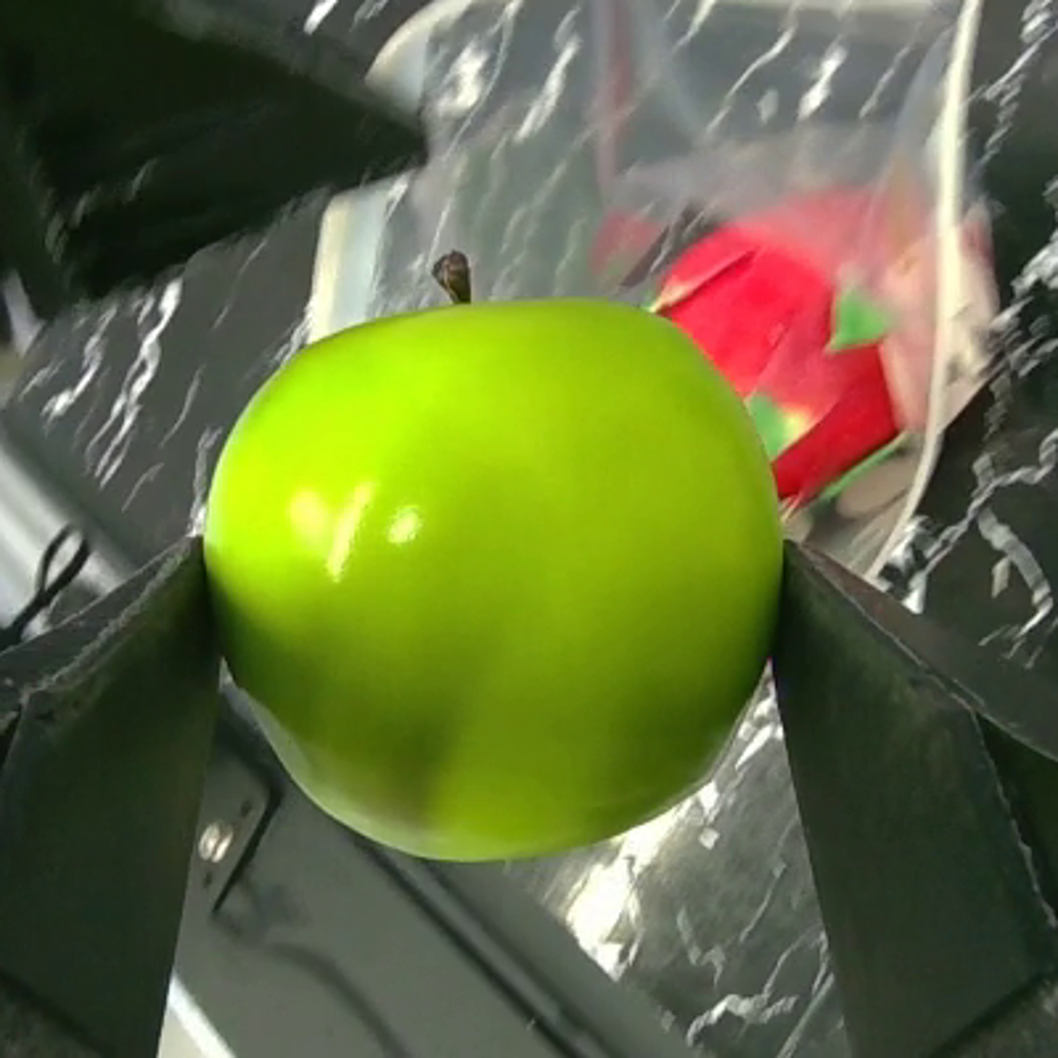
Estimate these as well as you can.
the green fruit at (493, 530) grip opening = 7 cm
